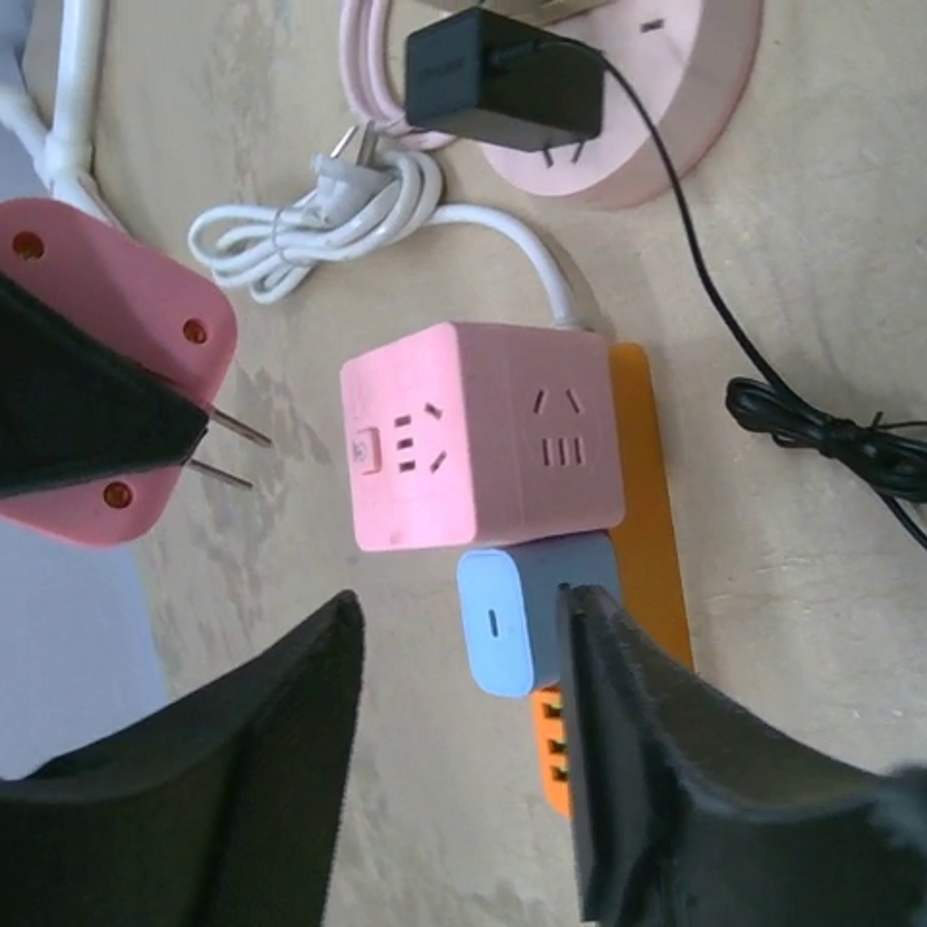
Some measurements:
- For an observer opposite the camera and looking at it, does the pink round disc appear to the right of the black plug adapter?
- no
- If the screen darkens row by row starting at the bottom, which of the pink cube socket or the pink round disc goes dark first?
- the pink cube socket
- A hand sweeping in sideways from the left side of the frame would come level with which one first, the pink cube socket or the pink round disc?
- the pink cube socket
